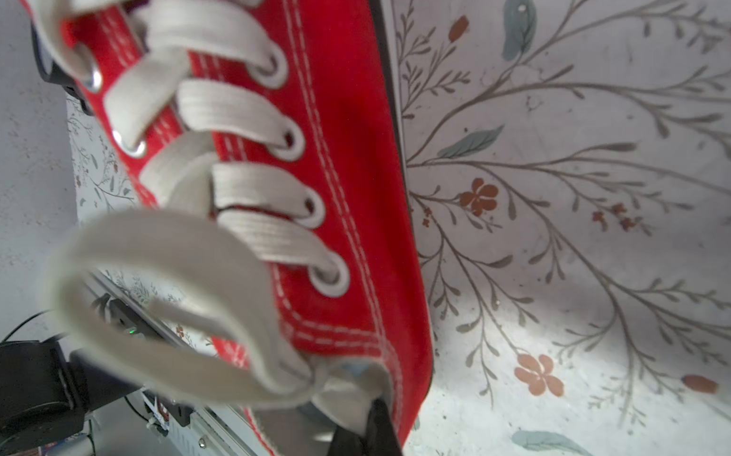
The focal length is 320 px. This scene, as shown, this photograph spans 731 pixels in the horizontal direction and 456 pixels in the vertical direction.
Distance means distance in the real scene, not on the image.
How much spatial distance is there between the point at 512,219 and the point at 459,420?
0.097m

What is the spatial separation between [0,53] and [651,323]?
742 mm

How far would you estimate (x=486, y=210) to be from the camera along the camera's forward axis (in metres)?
0.138

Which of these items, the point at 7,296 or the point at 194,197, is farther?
the point at 7,296

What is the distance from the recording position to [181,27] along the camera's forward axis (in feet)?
0.205

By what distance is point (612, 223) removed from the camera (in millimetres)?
114

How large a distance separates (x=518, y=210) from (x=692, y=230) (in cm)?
5.2

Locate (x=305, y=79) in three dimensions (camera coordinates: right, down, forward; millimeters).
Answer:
(-14, -33, 76)

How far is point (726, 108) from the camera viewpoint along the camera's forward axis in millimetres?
96

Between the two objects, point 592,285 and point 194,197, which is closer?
point 194,197

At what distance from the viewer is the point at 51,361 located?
11.79 inches

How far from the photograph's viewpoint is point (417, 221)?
0.157 m

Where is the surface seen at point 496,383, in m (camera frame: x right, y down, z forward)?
(0.060, 0.067, 0.144)

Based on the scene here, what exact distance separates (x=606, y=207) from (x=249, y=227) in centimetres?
12.1

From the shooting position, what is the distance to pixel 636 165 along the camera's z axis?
0.109 metres

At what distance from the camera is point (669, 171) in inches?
4.09

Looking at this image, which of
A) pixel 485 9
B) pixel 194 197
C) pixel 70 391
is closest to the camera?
pixel 194 197
